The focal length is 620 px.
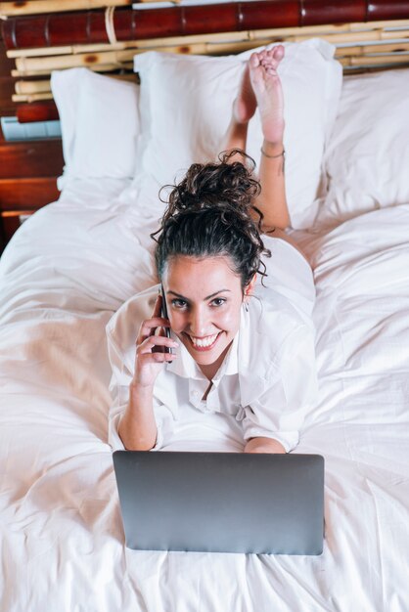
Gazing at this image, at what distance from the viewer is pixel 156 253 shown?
1.14 meters

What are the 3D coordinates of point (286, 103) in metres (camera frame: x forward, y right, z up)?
(1.96, 0.26, 0.65)

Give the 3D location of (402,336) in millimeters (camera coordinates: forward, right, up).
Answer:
(1333, 429, -67)

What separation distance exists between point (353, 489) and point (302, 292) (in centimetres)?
54

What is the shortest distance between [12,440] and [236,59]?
151cm

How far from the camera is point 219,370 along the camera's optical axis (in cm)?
122

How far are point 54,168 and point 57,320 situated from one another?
1.27 m

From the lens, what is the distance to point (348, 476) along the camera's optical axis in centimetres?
105

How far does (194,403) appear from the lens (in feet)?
4.18

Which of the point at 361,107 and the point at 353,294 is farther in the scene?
the point at 361,107

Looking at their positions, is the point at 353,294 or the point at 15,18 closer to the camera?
the point at 353,294

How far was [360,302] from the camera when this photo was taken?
1.46m

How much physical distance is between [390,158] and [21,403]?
1280 mm

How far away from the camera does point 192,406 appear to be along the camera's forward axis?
4.26ft

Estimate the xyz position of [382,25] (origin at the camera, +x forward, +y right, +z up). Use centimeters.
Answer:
(215, 62, 98)

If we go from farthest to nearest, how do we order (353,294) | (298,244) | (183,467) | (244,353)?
(298,244) > (353,294) > (244,353) > (183,467)

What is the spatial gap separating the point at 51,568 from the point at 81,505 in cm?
12

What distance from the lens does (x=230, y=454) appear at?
867 millimetres

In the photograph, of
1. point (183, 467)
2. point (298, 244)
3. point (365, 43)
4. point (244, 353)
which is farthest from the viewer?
point (365, 43)

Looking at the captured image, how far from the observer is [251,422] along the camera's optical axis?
123 cm

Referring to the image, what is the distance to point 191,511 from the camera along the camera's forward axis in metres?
0.92

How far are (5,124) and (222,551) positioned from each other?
2127 mm

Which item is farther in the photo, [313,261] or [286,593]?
[313,261]
